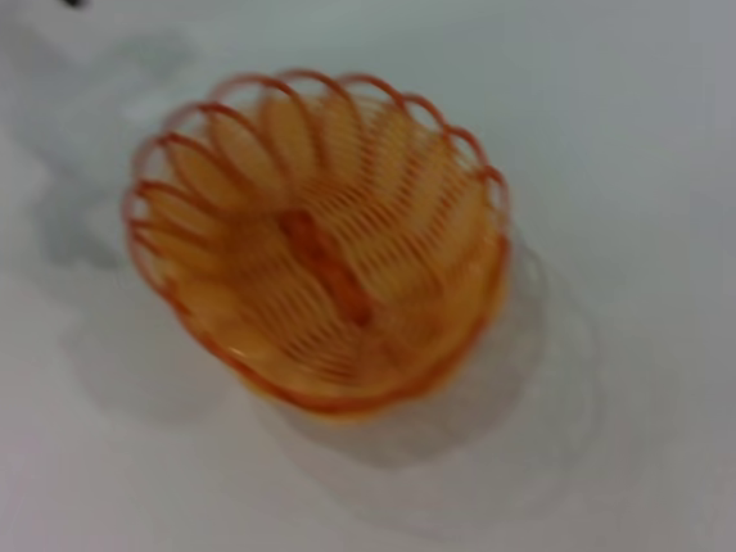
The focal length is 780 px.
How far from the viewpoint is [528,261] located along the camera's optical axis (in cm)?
35.1

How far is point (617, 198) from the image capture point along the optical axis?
369 mm

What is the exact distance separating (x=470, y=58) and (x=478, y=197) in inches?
6.20

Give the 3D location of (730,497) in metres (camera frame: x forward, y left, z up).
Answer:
(0.271, -0.125, -0.076)

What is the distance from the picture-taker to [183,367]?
0.335 meters

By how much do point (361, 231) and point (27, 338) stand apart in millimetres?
159

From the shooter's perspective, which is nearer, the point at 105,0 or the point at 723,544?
the point at 723,544

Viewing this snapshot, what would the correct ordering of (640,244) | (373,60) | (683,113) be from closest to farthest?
(640,244), (683,113), (373,60)

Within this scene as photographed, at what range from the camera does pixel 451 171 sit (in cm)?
33.9

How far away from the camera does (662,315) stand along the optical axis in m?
0.323

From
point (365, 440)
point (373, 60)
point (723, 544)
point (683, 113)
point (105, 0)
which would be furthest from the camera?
point (105, 0)

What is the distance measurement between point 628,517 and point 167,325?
8.11 inches

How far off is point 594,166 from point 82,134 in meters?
0.285

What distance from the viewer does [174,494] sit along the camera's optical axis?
29.6 cm

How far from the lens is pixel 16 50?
0.518 metres

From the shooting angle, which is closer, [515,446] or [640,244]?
[515,446]

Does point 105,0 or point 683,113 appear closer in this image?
point 683,113

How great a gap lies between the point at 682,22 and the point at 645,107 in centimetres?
8.1

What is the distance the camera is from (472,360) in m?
0.320

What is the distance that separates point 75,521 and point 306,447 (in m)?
0.089

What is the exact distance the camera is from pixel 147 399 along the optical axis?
0.326 meters

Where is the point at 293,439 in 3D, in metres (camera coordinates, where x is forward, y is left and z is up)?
(0.305, 0.029, -0.064)

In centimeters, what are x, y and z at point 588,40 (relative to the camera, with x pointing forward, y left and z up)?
(45.2, -12.8, 13.7)
